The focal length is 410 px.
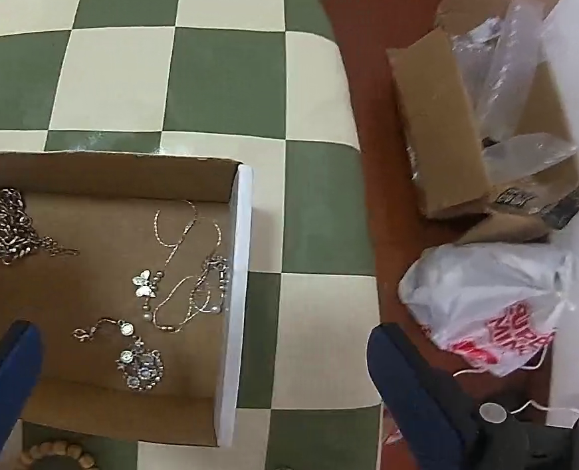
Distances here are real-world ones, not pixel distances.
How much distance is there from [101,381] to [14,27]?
257mm

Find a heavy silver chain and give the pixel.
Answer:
(15, 228)

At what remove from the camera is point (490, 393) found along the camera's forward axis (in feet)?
2.340

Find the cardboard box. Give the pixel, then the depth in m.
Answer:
[75, 175], 0.181 m

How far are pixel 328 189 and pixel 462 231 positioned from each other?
59.9 cm

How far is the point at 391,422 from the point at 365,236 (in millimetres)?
524

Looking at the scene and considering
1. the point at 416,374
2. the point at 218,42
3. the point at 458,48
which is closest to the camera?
the point at 416,374

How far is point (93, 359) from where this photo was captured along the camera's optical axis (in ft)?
0.680

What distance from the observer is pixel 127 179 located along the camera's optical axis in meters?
0.189

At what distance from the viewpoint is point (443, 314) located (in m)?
0.625

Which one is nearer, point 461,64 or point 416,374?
point 416,374

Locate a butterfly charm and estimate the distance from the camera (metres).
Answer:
(146, 282), 0.218 metres

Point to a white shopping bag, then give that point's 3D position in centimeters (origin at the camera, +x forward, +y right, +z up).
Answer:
[494,298], at (57.6, 32.2, -9.9)

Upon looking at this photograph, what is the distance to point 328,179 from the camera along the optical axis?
24.7cm

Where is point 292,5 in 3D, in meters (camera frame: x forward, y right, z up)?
(0.261, 0.008, 0.162)

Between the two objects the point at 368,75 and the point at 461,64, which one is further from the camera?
the point at 368,75

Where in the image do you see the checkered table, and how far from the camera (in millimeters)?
[141,38], 238 millimeters

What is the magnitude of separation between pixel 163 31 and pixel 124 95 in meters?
0.054

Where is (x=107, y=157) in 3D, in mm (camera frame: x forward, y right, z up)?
(160, -77, 33)

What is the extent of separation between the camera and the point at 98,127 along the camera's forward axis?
0.225 metres

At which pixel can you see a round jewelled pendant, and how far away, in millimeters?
(143, 365), 211 millimeters

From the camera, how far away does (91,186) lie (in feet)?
0.658

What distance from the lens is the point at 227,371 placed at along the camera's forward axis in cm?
15.4
